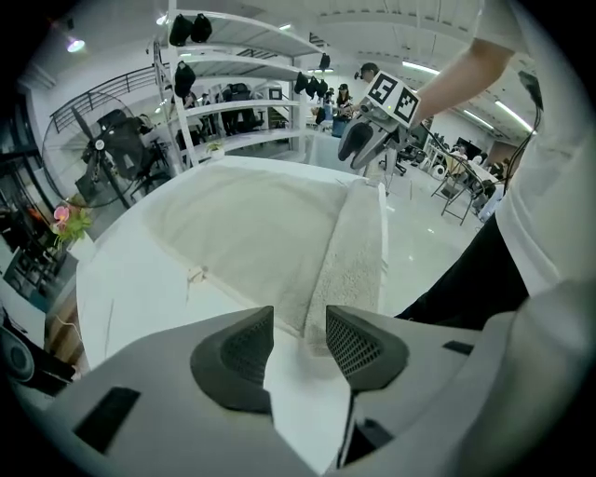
Quick one: the spot at x=311, y=262 nearer the lens than the spot at x=272, y=191? (yes/no)
=> yes
camera to the spot at x=194, y=289 distance pls
I need it in centimeters. A rough figure will do. Don't use digits.
=> fifteen centimetres
Work out how much farther the spot at x=276, y=156 lies from the camera than the spot at x=232, y=143 does. I need it in centimeters. A rough figure will do. Don't use digits.
=> one hundred five centimetres
